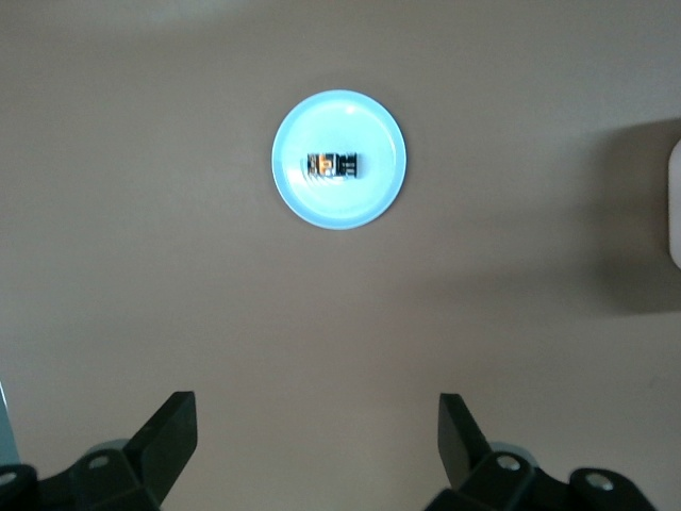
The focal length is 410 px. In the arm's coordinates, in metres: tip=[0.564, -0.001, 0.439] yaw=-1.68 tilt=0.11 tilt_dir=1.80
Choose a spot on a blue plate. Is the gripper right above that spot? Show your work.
Blue plate: pixel (368, 196)
Going straight down, the gripper lands at: (369, 264)
Gap right in the image ~ -0.001 m
Gap up in the image ~ 0.098 m
Image right, in the arm's axes = (cos(yaw), sin(yaw)) = (cos(-1.68), sin(-1.68)) = (-0.109, -0.994)
Image up, in the arm's axes = (-sin(yaw), cos(yaw)) = (0.994, -0.109)
Move = gap right * image right + gap up * image up = -0.001 * (-0.109, -0.994) + 0.098 * (0.994, -0.109) = (0.098, -0.010) m
Target = tip + move = (0.564, -0.001) + (0.098, -0.010) = (0.662, -0.011) m
Distance to move = sqrt(0.098**2 + (-0.010)**2) = 0.099 m
Lined up (within 0.02 m)? 0.099 >= 0.02, so no
